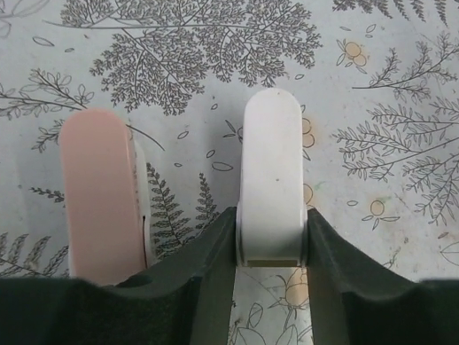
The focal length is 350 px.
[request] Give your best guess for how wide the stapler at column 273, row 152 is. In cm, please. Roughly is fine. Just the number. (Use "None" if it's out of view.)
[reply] 2
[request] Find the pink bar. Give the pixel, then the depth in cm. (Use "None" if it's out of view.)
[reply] column 101, row 188, 11 cm
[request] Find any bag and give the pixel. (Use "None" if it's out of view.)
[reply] None
